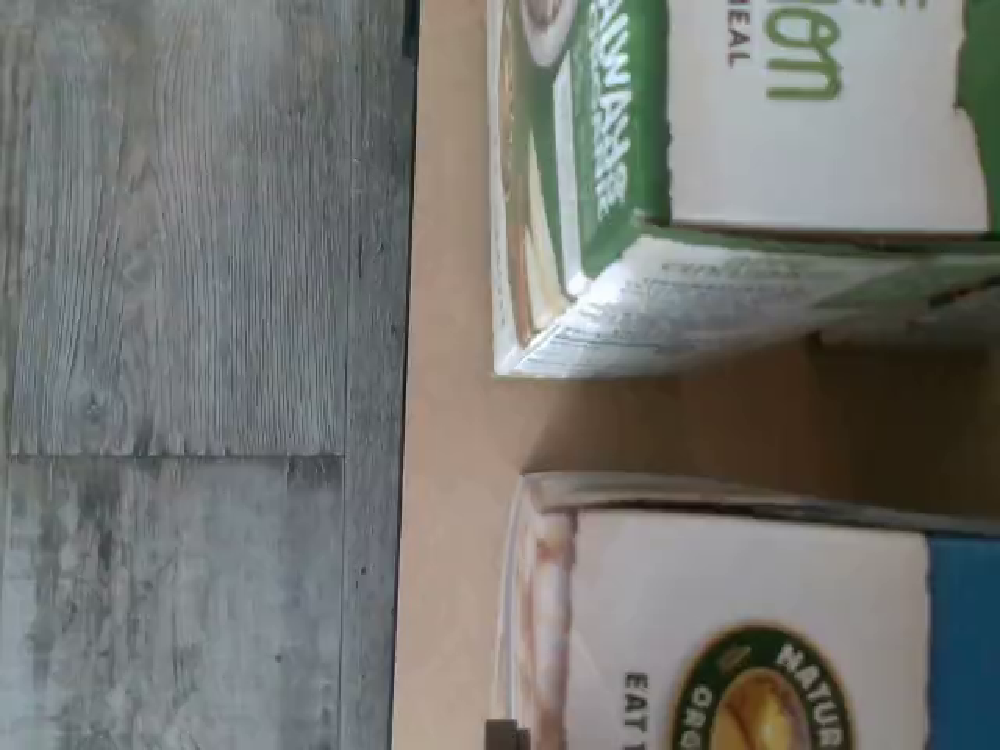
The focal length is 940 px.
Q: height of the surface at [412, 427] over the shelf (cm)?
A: Roughly 0.0 cm
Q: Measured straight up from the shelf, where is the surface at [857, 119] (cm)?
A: Roughly 20.2 cm
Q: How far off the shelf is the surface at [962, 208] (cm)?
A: Roughly 20.1 cm
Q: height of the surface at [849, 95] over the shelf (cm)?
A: Roughly 20.2 cm
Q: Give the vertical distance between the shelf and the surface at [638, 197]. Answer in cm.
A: Roughly 20.2 cm
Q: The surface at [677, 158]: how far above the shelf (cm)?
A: Roughly 20.3 cm
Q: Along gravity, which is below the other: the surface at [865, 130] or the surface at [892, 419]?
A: The surface at [892, 419]
